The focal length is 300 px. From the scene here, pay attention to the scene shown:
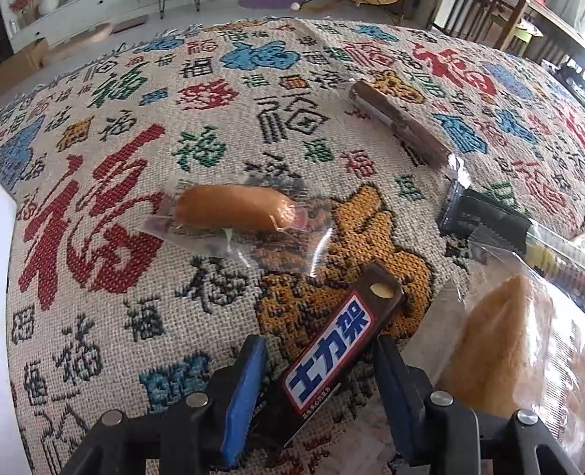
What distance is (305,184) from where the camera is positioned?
16.6cm

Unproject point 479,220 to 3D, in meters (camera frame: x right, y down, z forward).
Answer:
(0.113, -0.013, 0.156)

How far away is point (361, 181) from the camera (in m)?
0.17

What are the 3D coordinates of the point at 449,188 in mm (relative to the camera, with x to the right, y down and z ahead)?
(102, -35, 175)

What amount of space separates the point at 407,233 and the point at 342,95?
0.13m

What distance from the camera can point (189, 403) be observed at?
0.07 metres

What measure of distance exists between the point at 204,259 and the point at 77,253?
3.14 inches

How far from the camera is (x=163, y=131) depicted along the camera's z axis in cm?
18.3

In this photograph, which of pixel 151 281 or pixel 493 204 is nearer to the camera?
pixel 151 281

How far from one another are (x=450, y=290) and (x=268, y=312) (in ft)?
0.28

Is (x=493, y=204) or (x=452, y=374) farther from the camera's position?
(x=493, y=204)

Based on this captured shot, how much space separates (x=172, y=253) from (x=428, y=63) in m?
0.33

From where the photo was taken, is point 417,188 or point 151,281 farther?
point 417,188

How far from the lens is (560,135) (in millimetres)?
258

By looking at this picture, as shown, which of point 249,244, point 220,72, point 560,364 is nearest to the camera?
point 560,364

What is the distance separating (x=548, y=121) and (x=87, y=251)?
0.51 meters

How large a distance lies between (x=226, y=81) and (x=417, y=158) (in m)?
0.16

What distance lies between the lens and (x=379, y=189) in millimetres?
168

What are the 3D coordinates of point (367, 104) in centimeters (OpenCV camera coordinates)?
(5.2, -9.7, 19.6)

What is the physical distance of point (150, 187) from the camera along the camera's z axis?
159mm

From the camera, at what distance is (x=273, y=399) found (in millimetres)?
100

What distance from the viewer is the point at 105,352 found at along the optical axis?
11.2cm

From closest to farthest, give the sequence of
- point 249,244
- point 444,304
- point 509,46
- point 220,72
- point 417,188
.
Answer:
point 444,304
point 249,244
point 417,188
point 220,72
point 509,46
